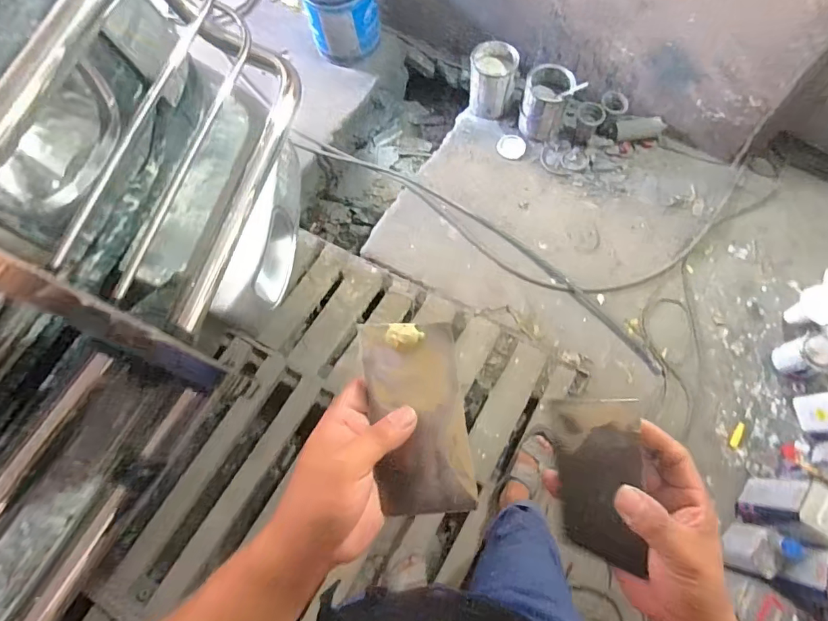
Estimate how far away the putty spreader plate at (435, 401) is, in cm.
31.8
